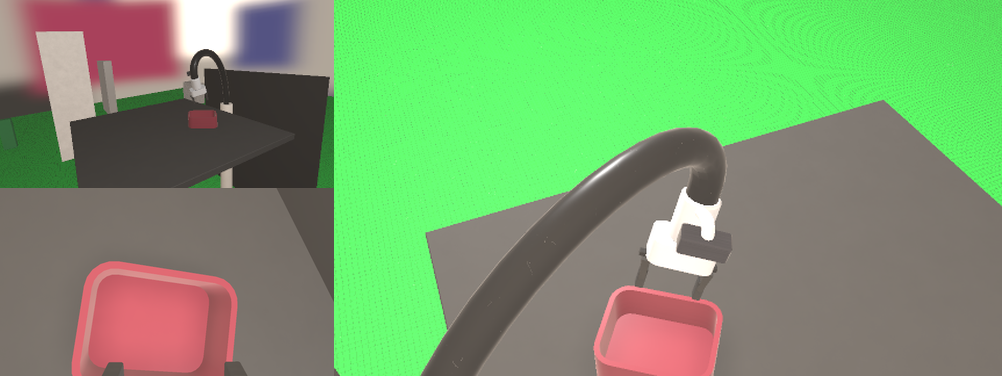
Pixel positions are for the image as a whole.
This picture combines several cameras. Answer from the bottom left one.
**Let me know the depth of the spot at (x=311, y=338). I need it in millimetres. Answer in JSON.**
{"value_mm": 337}

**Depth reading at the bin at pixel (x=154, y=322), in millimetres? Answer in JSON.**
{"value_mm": 284}

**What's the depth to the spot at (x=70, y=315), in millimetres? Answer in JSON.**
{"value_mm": 265}

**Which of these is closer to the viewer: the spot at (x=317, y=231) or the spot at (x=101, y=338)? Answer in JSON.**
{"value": "spot at (x=101, y=338)"}

